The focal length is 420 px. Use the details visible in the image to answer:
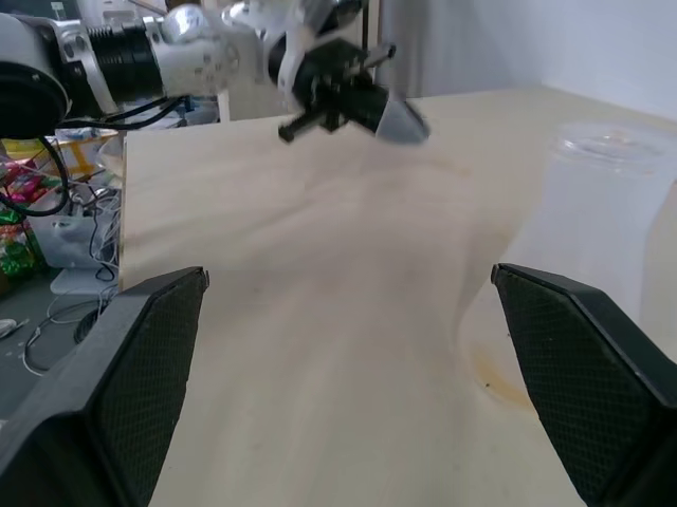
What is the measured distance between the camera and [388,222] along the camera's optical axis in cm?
38.0

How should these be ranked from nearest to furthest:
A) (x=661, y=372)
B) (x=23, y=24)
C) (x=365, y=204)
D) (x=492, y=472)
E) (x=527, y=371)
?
(x=661, y=372)
(x=527, y=371)
(x=492, y=472)
(x=23, y=24)
(x=365, y=204)

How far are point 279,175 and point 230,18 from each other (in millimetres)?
176

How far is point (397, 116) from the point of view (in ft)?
1.048

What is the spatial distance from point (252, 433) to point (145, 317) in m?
0.155

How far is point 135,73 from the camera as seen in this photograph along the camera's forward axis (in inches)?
12.04

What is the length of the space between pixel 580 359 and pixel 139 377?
73 mm

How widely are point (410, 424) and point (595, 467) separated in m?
0.146

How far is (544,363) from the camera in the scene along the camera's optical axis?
0.081 meters

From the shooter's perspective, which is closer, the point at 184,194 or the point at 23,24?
the point at 23,24

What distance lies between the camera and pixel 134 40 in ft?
0.983

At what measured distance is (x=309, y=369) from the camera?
238mm

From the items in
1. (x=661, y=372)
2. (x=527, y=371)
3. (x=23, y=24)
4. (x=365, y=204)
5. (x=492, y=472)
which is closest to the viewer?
(x=661, y=372)

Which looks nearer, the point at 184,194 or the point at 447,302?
the point at 447,302

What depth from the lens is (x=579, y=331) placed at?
0.231 feet

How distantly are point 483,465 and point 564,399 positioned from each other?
13.2cm

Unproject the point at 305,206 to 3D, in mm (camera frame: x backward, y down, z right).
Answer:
(-411, -46, -27)

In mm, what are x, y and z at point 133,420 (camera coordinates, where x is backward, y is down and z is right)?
(-63, 26, -31)

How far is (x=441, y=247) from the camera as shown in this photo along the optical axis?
1.120 ft

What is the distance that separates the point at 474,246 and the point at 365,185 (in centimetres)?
15.0

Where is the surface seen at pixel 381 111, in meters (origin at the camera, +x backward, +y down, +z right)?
(-0.319, -0.109, 0.037)

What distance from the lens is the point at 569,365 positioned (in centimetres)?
7.3

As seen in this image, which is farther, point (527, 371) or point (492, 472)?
point (492, 472)
